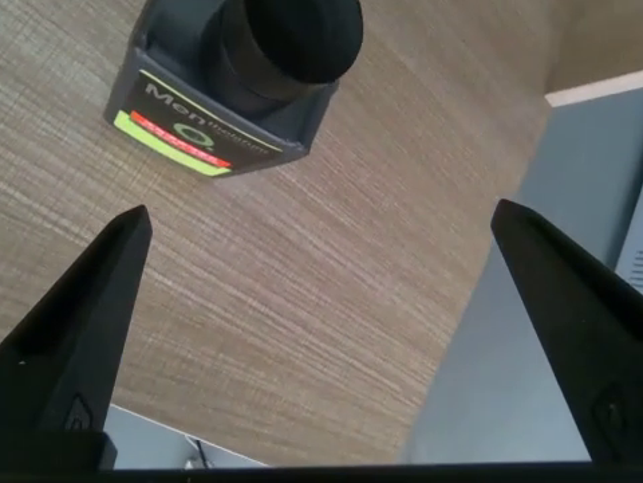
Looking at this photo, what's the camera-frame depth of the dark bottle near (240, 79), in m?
0.114 meters
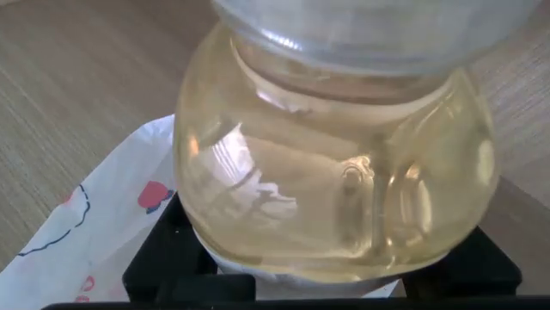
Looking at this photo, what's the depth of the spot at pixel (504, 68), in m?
0.279 meters
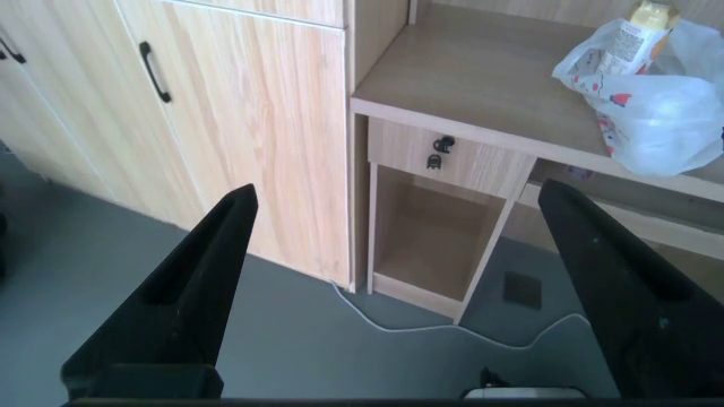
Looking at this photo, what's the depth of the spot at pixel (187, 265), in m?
0.094 meters
